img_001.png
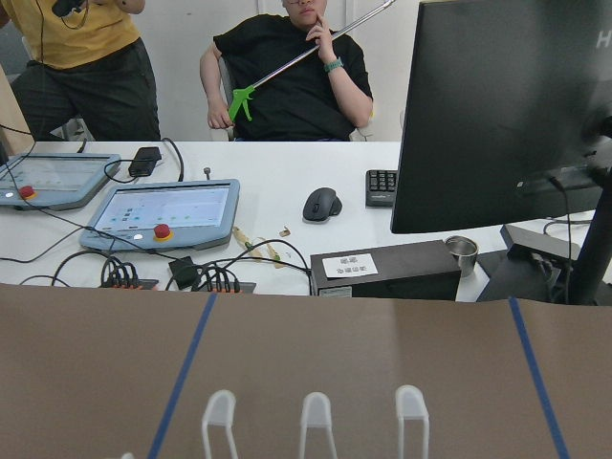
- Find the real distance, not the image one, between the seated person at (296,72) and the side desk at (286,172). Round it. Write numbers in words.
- sixty-two centimetres
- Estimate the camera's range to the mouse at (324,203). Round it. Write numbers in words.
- ninety-one centimetres
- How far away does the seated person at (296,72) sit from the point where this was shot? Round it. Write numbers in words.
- one hundred fifty-five centimetres
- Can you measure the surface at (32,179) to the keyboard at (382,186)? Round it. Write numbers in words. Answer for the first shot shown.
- eighty-three centimetres
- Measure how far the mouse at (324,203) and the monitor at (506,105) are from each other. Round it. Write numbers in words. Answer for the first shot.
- forty-four centimetres
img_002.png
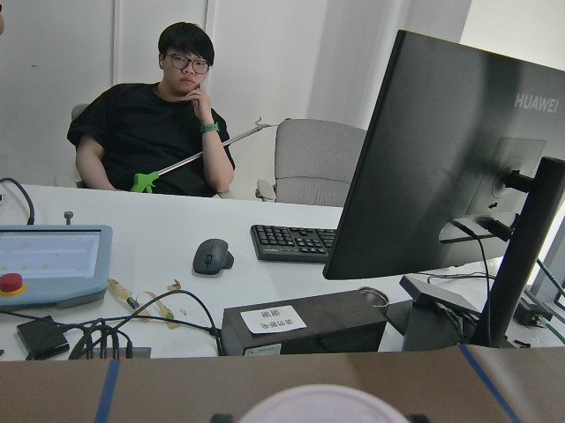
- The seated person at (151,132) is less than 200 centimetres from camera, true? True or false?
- true
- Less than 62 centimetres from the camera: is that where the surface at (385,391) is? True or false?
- true
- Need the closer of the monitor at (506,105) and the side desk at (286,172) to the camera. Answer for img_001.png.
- the monitor
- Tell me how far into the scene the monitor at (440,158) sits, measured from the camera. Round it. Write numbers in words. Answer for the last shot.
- fifty-two centimetres
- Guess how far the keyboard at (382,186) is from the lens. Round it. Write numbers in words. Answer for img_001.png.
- ninety-eight centimetres
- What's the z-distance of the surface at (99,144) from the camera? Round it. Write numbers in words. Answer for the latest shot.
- one hundred forty-one centimetres
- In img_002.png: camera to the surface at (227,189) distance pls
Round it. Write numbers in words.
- one hundred fifty-two centimetres
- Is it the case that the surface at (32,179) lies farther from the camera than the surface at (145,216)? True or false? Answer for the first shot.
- true
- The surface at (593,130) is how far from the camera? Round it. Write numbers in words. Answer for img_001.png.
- fifty-eight centimetres
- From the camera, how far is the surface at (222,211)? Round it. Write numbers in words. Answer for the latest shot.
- one hundred two centimetres
